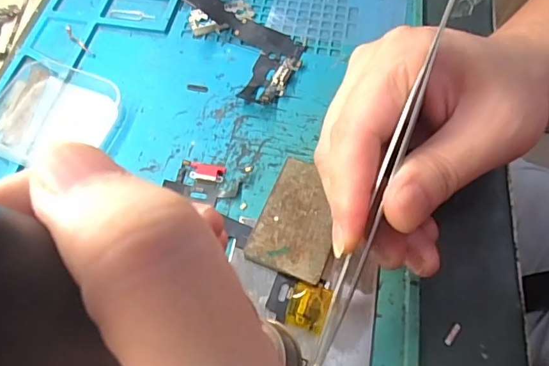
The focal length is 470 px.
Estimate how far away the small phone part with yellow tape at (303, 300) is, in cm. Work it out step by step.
Endpoints: (269, 294), (327, 311)
Physical span ~ 2.7 cm
Span in the image = sqrt((327 - 269)**2 + (311 - 294)**2) = 60 px
Depth = focal length * physical span / span in the image = 470 * 2.7 / 60 = 21.1 cm
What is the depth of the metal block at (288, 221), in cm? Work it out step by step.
Endpoints: (313, 164), (269, 269)
Physical span ~ 5.5 cm
Span in the image = sqrt((313 - 269)**2 + (269 - 164)**2) = 114 px
Depth = focal length * physical span / span in the image = 470 * 5.5 / 114 = 22.7 cm
